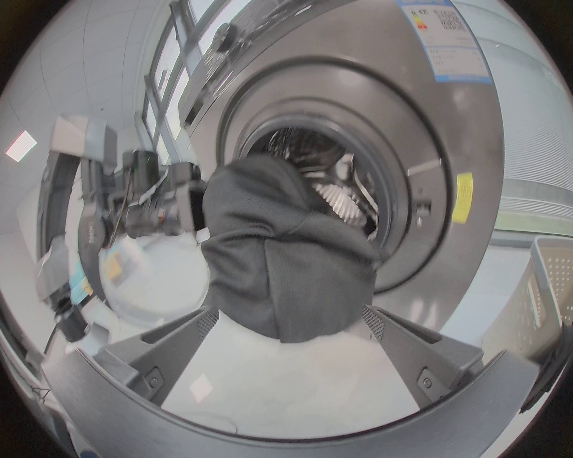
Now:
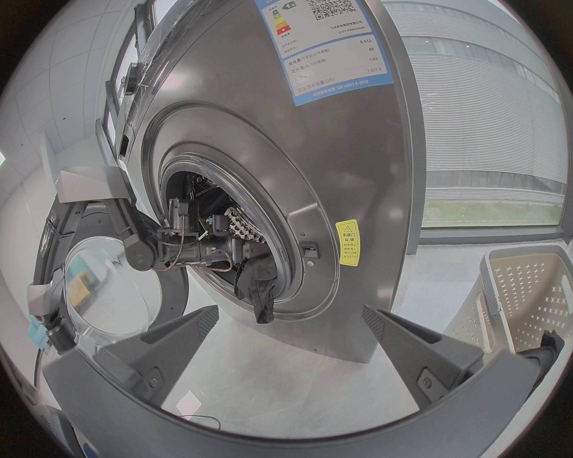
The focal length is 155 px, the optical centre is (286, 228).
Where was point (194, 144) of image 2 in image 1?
[310, 100]
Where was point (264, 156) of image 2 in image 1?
[399, 114]
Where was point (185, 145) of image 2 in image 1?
[296, 101]
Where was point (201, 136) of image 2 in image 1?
[323, 92]
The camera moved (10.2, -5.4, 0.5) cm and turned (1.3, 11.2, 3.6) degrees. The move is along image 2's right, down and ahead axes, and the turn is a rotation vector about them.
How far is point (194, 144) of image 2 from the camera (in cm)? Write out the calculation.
In image 1: (310, 100)
Lens distortion: too large to triangulate
Depth by eye ≈ 16.0 cm
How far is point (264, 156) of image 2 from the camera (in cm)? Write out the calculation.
In image 1: (399, 114)
Lens distortion: too large to triangulate
Depth by eye ≈ 12.9 cm
